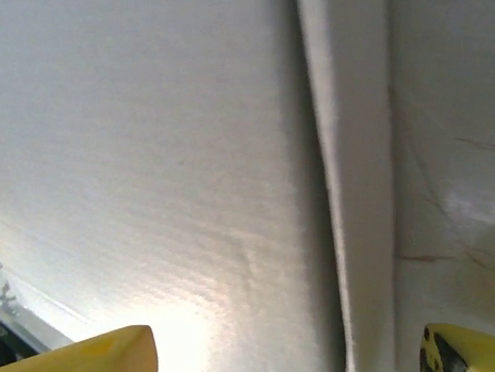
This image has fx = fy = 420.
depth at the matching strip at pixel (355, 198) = 0.092 m
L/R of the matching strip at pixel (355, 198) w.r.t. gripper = right
